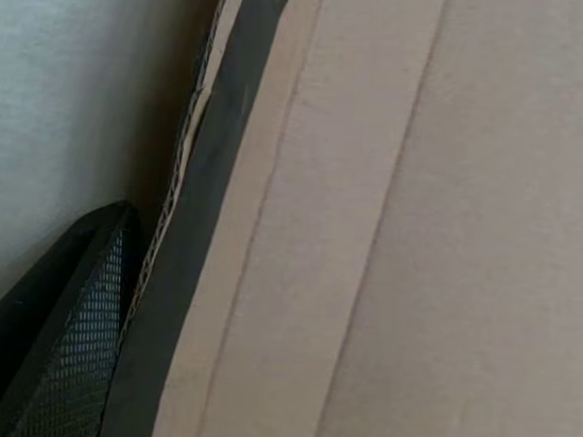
Q: I want to know how far the flap cardboard located at (513, 292) is from the spot at pixel (299, 377). Not visible? Then just say missing.
A: Approximately 6.0 centimeters.
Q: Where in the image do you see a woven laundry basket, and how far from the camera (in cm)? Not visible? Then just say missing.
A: missing
Q: camera to the spot at pixel (41, 119) distance pls
A: Approximately 12.9 centimeters.
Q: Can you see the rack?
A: Nope.
